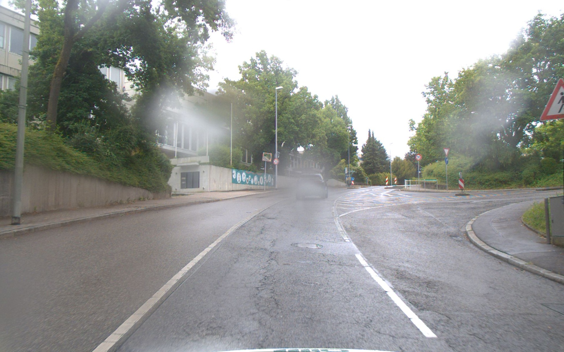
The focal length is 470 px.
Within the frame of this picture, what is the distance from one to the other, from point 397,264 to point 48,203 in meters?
12.7

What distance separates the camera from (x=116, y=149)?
2251cm

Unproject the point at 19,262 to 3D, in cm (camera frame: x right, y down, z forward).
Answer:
(-451, 144, 802)

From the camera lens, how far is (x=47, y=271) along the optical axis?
7.48m

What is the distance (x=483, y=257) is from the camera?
1007 centimetres

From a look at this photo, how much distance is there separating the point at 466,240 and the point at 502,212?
437cm

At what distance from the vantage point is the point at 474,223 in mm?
14480

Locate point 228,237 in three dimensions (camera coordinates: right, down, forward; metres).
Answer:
(-1.45, 1.52, 11.78)

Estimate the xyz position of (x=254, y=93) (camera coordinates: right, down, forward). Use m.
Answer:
(-3.57, -8.48, 53.07)

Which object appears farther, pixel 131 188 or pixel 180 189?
pixel 180 189

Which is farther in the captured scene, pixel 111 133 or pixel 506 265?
pixel 111 133

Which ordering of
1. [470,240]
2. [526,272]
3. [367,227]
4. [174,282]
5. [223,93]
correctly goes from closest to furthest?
[174,282] < [526,272] < [470,240] < [367,227] < [223,93]

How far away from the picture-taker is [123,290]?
20.6 feet

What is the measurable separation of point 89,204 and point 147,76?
313 inches

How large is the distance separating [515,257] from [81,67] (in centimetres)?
2258

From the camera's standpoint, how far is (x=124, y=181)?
73.1ft

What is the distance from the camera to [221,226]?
14.3 meters

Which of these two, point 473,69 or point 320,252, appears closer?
point 320,252

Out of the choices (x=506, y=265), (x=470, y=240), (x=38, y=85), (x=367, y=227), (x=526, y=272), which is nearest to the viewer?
(x=526, y=272)

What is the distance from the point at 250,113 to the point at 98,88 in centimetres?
2956

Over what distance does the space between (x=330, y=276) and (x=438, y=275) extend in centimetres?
192

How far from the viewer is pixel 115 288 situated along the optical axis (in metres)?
6.29

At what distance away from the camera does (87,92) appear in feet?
74.3
